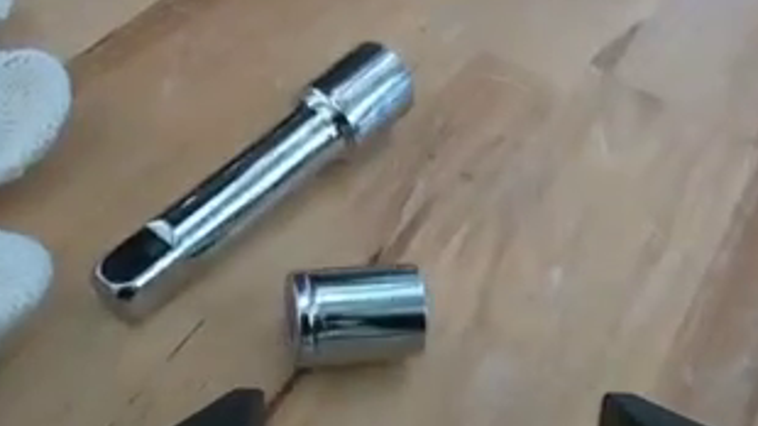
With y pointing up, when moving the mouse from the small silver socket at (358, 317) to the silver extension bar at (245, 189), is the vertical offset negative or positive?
positive

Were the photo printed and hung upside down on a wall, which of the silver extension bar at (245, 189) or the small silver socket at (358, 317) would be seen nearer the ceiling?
the small silver socket

